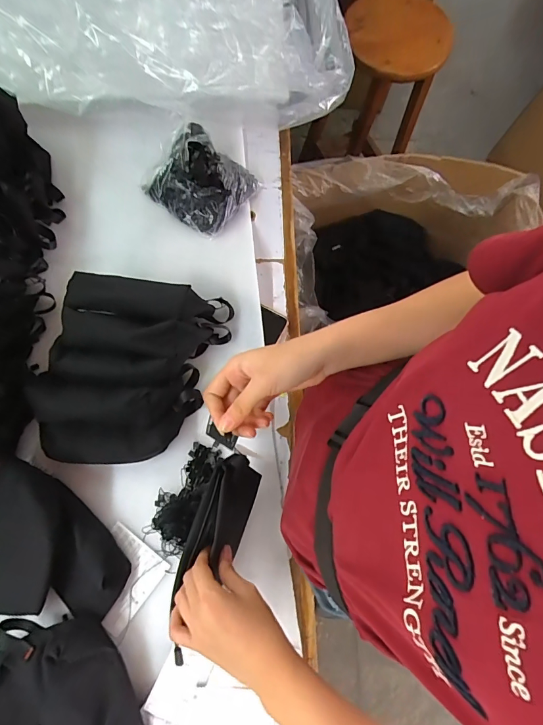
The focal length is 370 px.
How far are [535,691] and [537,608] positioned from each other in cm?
2.9

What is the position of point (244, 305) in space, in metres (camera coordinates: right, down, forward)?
(-0.040, -0.083, 0.535)

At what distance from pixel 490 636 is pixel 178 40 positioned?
2.178 feet

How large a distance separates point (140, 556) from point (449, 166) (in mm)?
982

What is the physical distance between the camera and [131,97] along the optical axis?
0.523 m

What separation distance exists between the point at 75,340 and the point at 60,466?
0.567 feet

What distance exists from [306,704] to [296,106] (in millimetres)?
714

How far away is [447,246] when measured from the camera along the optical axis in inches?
41.40

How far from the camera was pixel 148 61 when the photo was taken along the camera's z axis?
467mm

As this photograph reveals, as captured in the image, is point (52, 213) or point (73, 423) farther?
point (52, 213)

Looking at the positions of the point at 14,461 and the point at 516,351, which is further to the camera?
the point at 14,461

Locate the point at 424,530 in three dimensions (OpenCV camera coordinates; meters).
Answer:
(0.089, 0.098, 0.213)

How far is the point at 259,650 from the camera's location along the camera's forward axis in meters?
0.324

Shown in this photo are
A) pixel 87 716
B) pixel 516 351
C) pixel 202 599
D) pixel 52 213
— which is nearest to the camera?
pixel 516 351

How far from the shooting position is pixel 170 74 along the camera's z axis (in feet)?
1.561

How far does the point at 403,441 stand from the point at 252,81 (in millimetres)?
498

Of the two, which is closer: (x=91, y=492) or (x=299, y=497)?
(x=299, y=497)

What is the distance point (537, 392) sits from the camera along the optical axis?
6.72 inches

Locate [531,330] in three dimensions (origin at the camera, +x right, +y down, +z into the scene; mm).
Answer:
(128, -16, 181)

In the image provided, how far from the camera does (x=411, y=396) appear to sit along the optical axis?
0.795 ft

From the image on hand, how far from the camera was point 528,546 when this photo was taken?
156mm

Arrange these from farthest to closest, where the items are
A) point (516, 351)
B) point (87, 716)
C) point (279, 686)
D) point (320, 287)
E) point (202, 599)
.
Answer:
point (320, 287), point (87, 716), point (202, 599), point (279, 686), point (516, 351)

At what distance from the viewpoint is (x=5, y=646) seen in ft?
1.321
